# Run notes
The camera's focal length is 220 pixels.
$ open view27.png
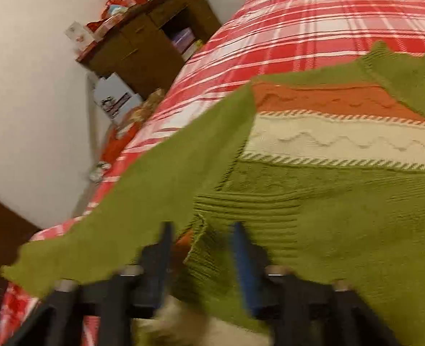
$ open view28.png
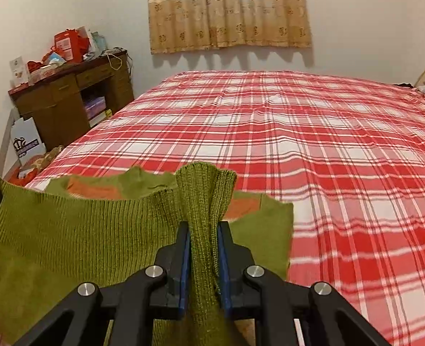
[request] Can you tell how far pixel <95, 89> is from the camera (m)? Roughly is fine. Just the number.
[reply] 1.74
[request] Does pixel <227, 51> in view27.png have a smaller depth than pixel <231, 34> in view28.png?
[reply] Yes.
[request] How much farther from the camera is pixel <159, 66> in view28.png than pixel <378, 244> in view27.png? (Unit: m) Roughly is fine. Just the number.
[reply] 1.89
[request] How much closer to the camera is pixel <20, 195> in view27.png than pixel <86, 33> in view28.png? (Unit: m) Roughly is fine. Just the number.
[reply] 0.55
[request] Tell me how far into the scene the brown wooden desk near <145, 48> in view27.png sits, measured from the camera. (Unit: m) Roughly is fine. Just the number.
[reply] 1.19
